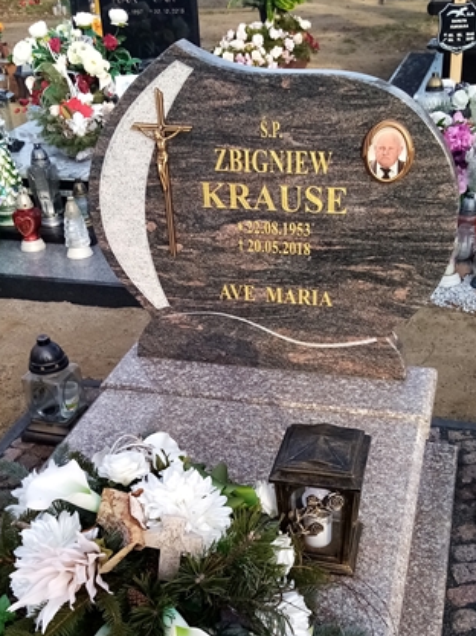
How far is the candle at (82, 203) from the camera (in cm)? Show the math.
Endpoints: (81, 180), (87, 226)
Physical span ≈ 21.1 cm
Span in pixels = √((87 − 81)² + (226 − 180)²) = 46 px
Focal length ≈ 730 px
Depth = focal length × physical span ÷ span in pixels = 730 × 21.1 ÷ 46 = 334.8 cm
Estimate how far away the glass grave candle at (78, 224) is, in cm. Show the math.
Endpoints: (71, 196), (80, 260)
Physical span ≈ 26.8 cm
Span in pixels = √((80 − 71)² + (260 − 196)²) = 65 px
Depth = focal length × physical span ÷ span in pixels = 730 × 26.8 ÷ 65 = 301.0 cm
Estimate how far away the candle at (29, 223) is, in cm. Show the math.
Endpoints: (21, 186), (32, 252)
Physical span ≈ 28.4 cm
Span in pixels = √((32 − 21)² + (252 − 186)²) = 67 px
Depth = focal length × physical span ÷ span in pixels = 730 × 28.4 ÷ 67 = 309.4 cm
